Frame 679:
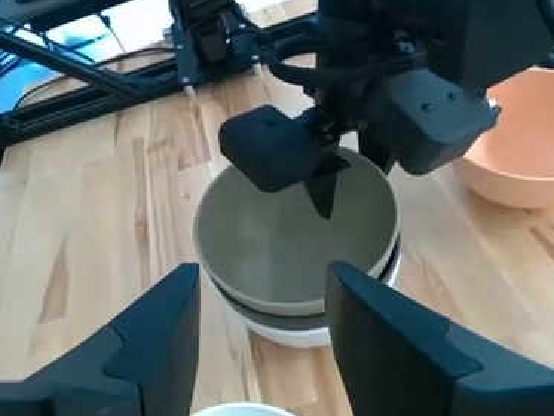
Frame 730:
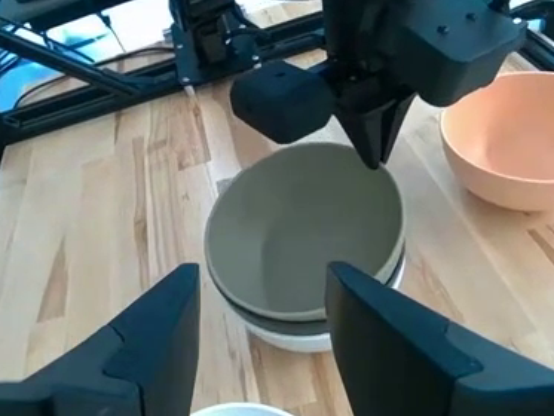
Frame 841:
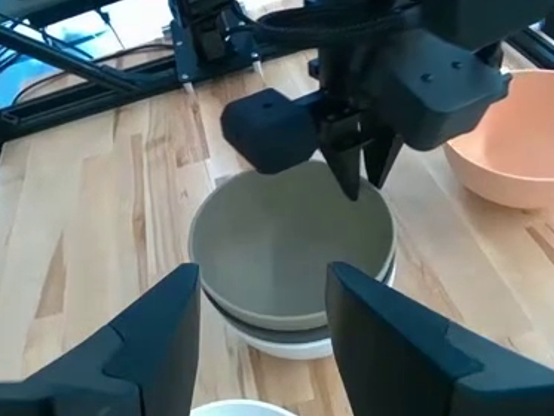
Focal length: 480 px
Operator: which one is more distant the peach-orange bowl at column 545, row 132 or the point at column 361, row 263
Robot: The peach-orange bowl at column 545, row 132, by depth.
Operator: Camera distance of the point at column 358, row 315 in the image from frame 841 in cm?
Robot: Approximately 8.8 centimetres.
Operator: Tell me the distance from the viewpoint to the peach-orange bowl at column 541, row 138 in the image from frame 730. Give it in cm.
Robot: About 50.1 centimetres.
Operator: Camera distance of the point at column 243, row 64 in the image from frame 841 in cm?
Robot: Looks like 71.4 centimetres.
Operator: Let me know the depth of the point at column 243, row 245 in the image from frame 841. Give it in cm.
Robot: I'd estimate 37.6 centimetres.
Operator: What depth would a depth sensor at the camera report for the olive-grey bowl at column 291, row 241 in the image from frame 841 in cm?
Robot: 38.5 centimetres from the camera.
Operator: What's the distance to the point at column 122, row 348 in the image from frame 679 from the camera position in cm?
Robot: That's 6.6 centimetres.
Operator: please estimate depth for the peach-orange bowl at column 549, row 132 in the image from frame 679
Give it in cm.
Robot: Around 49.5 centimetres.
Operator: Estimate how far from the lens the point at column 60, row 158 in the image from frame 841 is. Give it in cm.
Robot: 66.4 centimetres.
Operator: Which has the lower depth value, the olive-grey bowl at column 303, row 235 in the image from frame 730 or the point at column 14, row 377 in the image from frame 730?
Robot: Should be the olive-grey bowl at column 303, row 235 in the image from frame 730.
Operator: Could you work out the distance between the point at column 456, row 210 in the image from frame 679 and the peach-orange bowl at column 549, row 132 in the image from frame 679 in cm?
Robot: About 11.6 centimetres.
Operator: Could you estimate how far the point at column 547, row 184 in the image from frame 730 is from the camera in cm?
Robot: I'd say 40.5 centimetres.
